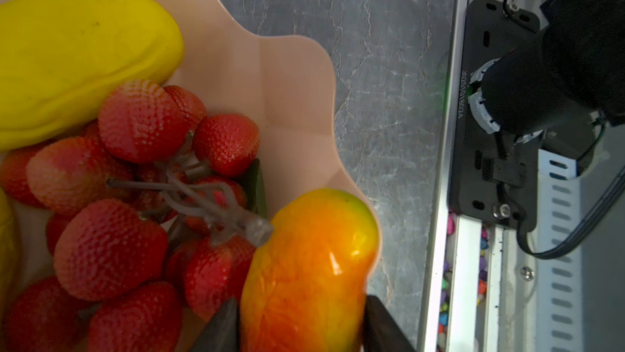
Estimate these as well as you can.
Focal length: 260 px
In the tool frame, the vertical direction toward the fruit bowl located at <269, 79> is up.
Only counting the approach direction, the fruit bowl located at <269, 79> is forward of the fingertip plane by 0.105 meters.
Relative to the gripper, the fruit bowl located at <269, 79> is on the left.
